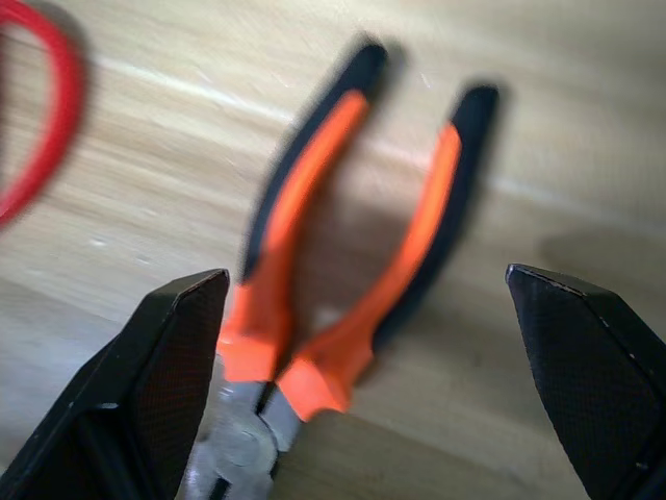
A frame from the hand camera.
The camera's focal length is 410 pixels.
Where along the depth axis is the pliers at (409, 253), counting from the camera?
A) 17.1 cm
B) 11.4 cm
B)
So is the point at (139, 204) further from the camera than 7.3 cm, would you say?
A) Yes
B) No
A)
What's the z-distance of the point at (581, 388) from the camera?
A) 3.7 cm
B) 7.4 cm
B)
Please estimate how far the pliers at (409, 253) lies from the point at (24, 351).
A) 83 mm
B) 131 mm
B)
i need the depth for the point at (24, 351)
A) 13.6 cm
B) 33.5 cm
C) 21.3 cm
A)
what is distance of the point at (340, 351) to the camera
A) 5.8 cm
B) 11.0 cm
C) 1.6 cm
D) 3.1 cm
B)
